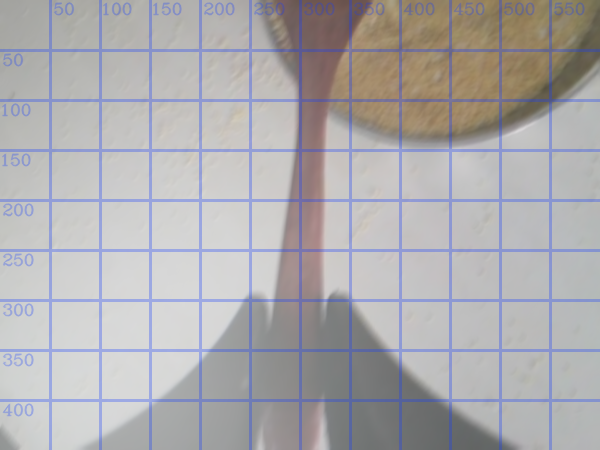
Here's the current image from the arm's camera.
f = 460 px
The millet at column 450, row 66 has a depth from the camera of 193 millimetres.
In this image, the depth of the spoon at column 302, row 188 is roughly 113 millimetres.
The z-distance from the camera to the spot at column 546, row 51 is 181 millimetres.
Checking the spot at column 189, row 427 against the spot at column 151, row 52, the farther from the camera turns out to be the spot at column 151, row 52.
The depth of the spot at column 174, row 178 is 250 millimetres.
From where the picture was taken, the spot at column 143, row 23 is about 246 millimetres away.
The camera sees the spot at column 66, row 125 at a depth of 255 millimetres.
